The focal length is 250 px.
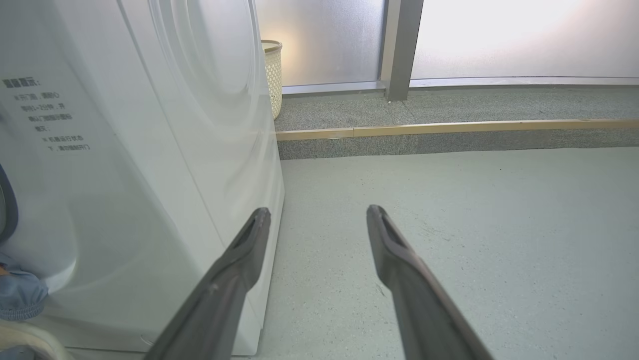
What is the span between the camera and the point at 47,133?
14.5 centimetres

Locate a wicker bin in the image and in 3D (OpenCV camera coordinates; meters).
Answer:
[273, 70], at (-0.147, -0.354, 0.804)

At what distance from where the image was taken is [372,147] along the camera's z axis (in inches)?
36.13

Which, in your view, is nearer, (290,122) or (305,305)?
(305,305)

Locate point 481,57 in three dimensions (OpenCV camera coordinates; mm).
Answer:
(702, -518, 1030)

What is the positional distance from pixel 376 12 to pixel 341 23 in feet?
0.459

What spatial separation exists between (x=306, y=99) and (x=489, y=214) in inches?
31.20

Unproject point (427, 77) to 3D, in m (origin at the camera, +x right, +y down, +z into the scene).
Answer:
(0.483, -0.446, 1.078)

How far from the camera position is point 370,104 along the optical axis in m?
1.023

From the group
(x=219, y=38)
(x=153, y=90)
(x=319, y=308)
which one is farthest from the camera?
(x=319, y=308)

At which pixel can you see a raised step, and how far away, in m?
(449, 130), 0.879 m

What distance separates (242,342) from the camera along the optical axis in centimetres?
36.7

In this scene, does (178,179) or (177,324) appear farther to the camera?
(178,179)

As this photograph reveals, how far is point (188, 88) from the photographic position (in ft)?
0.753

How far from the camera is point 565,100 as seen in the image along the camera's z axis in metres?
1.003

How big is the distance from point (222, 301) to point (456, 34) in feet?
4.081

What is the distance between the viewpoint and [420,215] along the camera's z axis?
703 mm

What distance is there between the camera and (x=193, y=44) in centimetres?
23.6

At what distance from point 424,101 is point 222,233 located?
1007 millimetres
